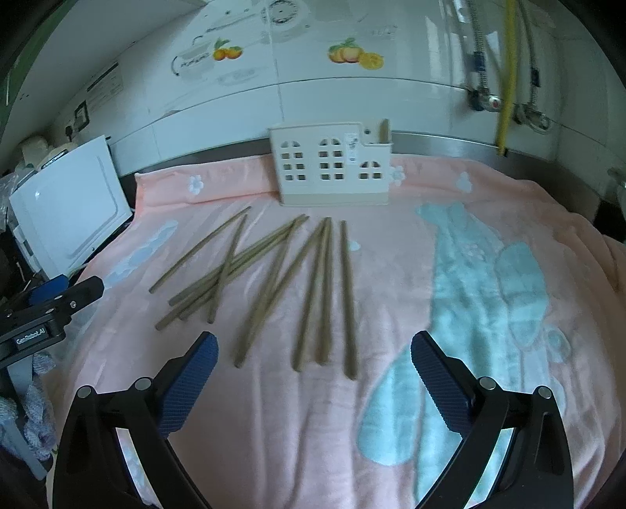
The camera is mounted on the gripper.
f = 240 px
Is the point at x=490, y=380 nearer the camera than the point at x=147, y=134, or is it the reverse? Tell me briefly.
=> Pretty sure it's the point at x=490, y=380.
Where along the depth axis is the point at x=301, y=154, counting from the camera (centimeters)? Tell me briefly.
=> Depth: 34.8 cm.
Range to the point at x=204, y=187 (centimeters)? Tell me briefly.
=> Its depth is about 46.8 cm.
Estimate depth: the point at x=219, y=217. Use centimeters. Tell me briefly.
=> 41.0 cm, roughly.
